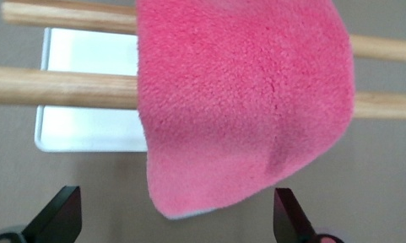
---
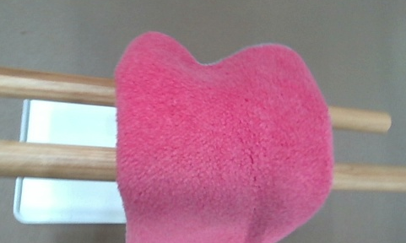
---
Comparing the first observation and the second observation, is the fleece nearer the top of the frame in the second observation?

no

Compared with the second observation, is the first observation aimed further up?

no

